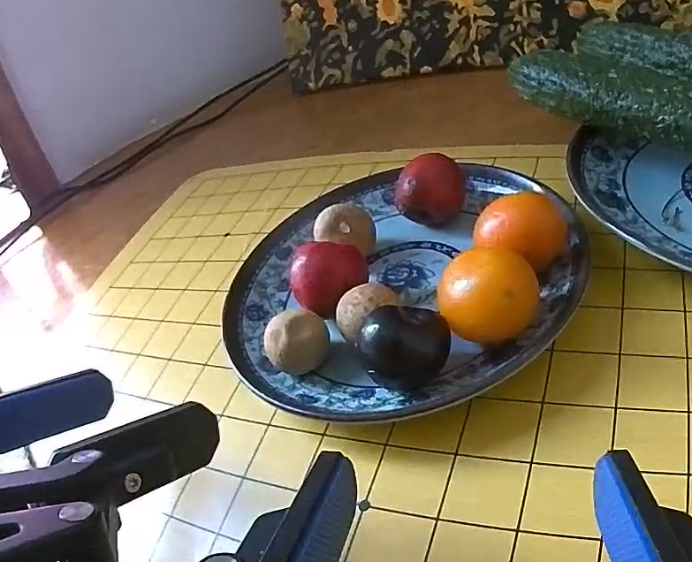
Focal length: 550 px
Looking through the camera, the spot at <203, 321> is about 0.253 m away.
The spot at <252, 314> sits 0.228 m from the camera.
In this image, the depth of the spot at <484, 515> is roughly 0.139 m.
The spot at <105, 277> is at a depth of 0.329 m.
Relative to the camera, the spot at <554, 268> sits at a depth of 0.190 m.
